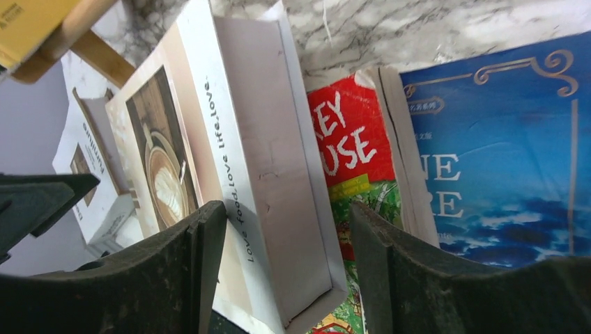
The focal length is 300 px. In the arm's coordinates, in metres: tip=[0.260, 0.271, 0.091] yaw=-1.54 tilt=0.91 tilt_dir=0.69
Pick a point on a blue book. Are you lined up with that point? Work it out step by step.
Blue book: at (499, 104)
Spot straight below the gripper: (286, 207)
Offset right in the picture ≈ 0.080 m
Offset up in the picture ≈ 0.048 m
Picture right, in the arm's axes = (cos(yaw), sin(yaw)) = (cos(-1.54), sin(-1.54)) = (0.031, -1.000)
Picture up, in the arm's axes = (-sin(yaw), cos(yaw)) = (1.000, 0.031)
Move = offset right × picture right + offset up × picture up = 0.080 × (0.031, -1.000) + 0.048 × (1.000, 0.031) = (0.050, -0.079) m
Goal = tip + move = (0.260, 0.271) + (0.050, -0.079) = (0.310, 0.192) m
Length of the move = √(0.050² + (-0.079)²) = 0.093 m
Lined up (within 0.02 m)? 0.093 ≥ 0.02, so no
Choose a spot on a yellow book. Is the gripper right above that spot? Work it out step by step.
Yellow book: at (31, 17)
Spot straight below the gripper: (286, 207)
Offset right in the picture ≈ -0.211 m
Offset up in the picture ≈ 0.118 m
Picture right, in the arm's axes = (cos(yaw), sin(yaw)) = (cos(-1.54), sin(-1.54)) = (0.031, -1.000)
Picture up, in the arm's axes = (-sin(yaw), cos(yaw)) = (1.000, 0.031)
Move = offset right × picture right + offset up × picture up = -0.211 × (0.031, -1.000) + 0.118 × (1.000, 0.031) = (0.111, 0.215) m
Goal = tip + move = (0.260, 0.271) + (0.111, 0.215) = (0.371, 0.486) m
Length of the move = √(0.111² + 0.215²) = 0.242 m
Lined up (within 0.02 m)? 0.242 ≥ 0.02, so no
